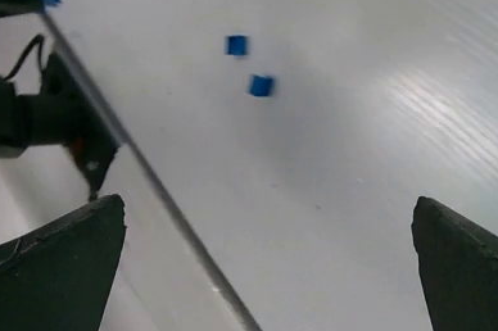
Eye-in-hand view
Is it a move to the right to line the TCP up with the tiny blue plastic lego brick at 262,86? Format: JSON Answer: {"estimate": false}
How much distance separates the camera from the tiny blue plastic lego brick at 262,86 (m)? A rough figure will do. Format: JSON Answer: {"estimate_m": 0.39}
